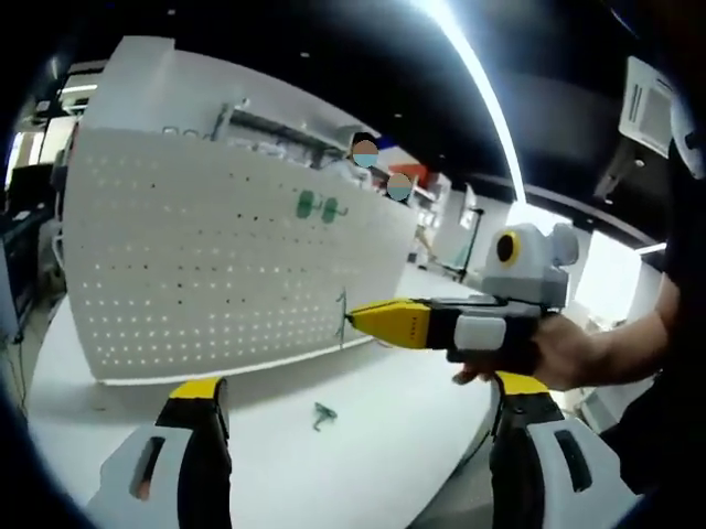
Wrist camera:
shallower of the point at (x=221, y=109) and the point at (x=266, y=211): The point at (x=266, y=211)
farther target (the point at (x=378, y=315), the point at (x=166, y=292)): The point at (x=166, y=292)
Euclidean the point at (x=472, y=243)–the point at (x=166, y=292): 2.41 m
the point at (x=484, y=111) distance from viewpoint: 2.19 m
